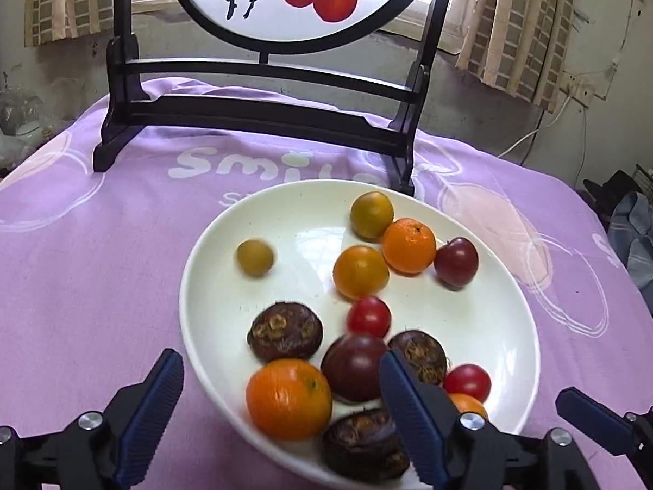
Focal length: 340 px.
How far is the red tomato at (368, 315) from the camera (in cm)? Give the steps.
True size ≈ 2.6 cm
Edges: (349, 311), (391, 320)
Apparent size = √((391 − 349)² + (320 − 311)²) = 43 px
Depth = focal length × true size / apparent size = 340 × 2.6 / 43 = 20.6 cm
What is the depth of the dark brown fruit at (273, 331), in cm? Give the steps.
True size ≈ 4.2 cm
Edges: (247, 334), (322, 328)
Apparent size = √((322 − 247)² + (334 − 328)²) = 75 px
Depth = focal length × true size / apparent size = 340 × 4.2 / 75 = 19.0 cm
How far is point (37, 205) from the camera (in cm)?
26.3
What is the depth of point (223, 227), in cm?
23.7
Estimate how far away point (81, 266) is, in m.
0.226
